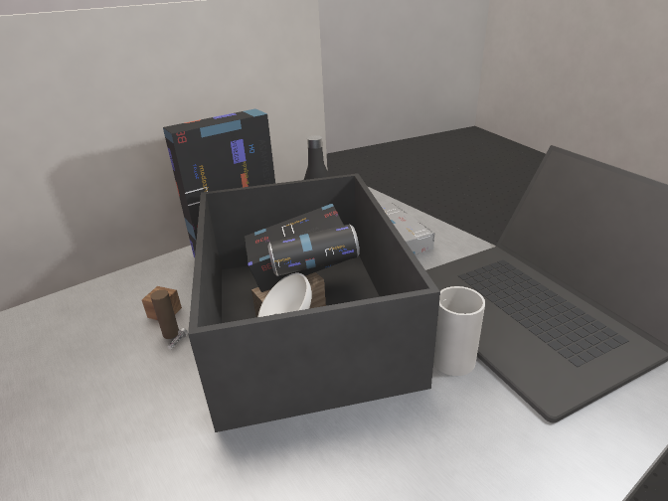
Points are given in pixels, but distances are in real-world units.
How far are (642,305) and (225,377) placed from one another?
24.81 inches

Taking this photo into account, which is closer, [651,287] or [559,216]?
[651,287]

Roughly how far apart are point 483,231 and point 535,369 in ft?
6.719

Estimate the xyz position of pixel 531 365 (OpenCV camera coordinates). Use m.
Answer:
(0.284, 0.166, 0.664)

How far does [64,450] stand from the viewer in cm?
59.1

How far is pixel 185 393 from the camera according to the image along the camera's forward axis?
2.178 ft

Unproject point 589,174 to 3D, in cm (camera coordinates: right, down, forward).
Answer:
(45.0, -13.4, 80.9)

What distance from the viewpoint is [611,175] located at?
0.778 meters

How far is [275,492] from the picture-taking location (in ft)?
1.742

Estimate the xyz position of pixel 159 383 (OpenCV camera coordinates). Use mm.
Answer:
(-258, 196, 682)

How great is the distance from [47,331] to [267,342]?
485mm

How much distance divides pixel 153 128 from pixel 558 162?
868 mm

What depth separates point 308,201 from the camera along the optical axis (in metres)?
0.895

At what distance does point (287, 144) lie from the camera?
51.05 inches

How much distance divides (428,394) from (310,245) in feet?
0.889

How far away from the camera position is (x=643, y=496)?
129.3cm

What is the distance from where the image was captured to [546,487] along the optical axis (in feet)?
1.712

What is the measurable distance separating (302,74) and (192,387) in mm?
886

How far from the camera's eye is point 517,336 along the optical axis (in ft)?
2.349
